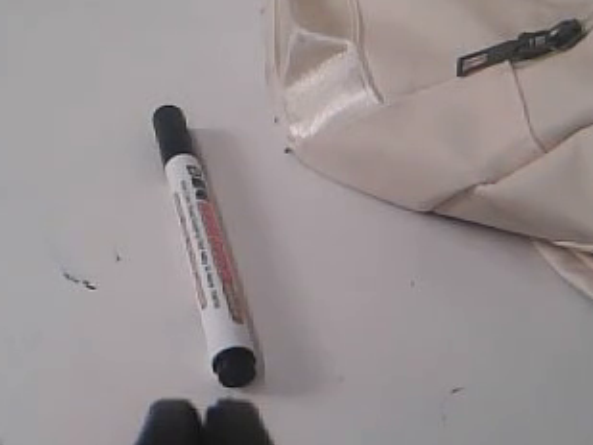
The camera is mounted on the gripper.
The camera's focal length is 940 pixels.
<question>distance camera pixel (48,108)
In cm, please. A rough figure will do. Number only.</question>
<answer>41</answer>
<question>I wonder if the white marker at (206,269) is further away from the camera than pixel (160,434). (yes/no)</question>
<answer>Yes.</answer>
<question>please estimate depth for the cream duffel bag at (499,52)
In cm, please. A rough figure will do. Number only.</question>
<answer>35</answer>
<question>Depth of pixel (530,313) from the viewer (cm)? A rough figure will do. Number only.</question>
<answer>33</answer>
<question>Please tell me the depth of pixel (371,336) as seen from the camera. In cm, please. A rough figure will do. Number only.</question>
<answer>32</answer>
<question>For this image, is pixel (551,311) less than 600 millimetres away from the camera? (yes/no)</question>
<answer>Yes.</answer>
